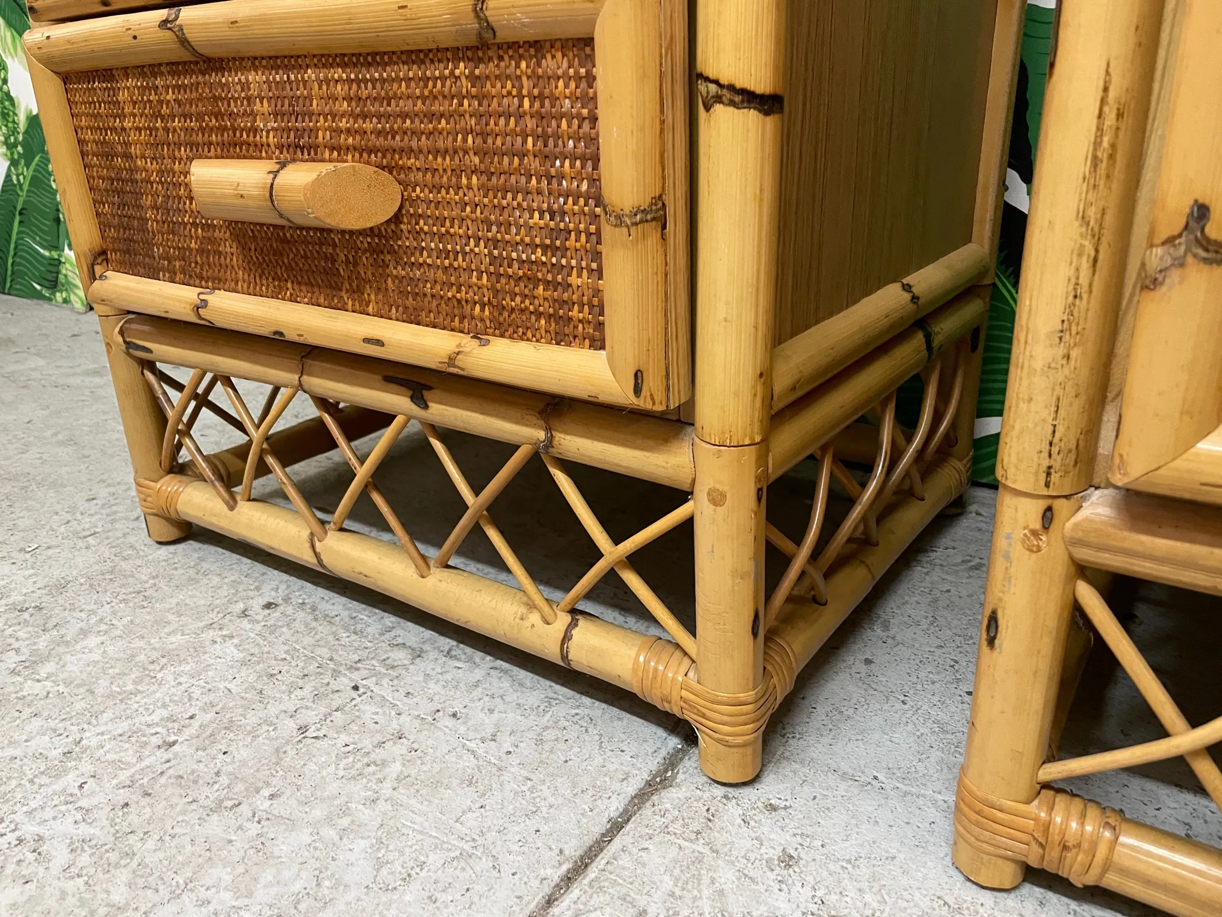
**Question:** Compute the depth of the bamboo drawer pull in camera coordinates. In meters, please. Round it.
**Answer:** The depth is 0.66 metres.

**Question:** How far off is the bamboo corner post near column 1019, row 660 from whoever took this picture, in meters? Round it.
**Answer:** 0.57 metres, roughly.

**Question:** Judging from the image, how far is the point at column 1079, row 487 from the bamboo frame rail near column 428, row 399, in meters? Round it.
**Answer:** Roughly 0.35 metres.

**Question:** Of the bamboo frame rail near column 428, row 399 and the point at column 1079, row 487, is the latter farther from the camera? True or false?
**Answer:** False.

**Question:** Judge whether the point at column 99, row 707 lies more than 2 metres away from the camera. True or false?
**Answer:** False.

**Question:** Find the distance between the point at column 273, row 710 and the camera. In meters, please. Round it.
**Answer:** Its depth is about 0.76 metres.

**Question:** What is the distance between the bamboo drawer pull near column 293, row 193 and the point at column 99, row 707, measured point to point, in meters? Round it.
**Answer:** Roughly 0.34 metres.

**Question:** I'm wondering how far the bamboo corner post near column 1019, row 660 is from the point at column 446, row 293. In meters, please. Round it.
**Answer:** Estimated: 0.34 metres.

